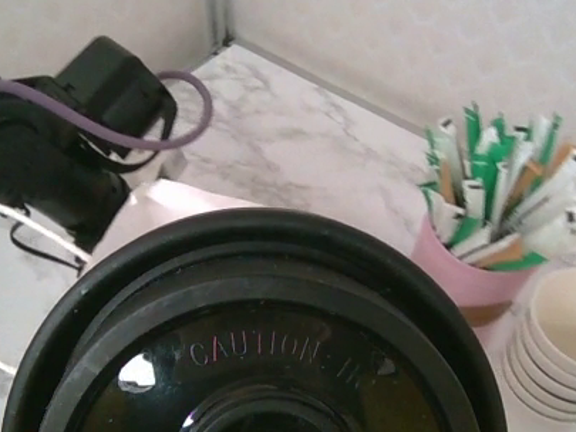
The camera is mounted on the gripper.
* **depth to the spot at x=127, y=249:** 92 millimeters.
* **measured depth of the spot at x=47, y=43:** 721 millimeters.
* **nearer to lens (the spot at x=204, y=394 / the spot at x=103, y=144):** The spot at x=204, y=394.
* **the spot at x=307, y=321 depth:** 79 millimeters.
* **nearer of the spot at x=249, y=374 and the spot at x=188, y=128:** The spot at x=249, y=374.
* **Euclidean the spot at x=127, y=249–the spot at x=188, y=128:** 727 millimeters.
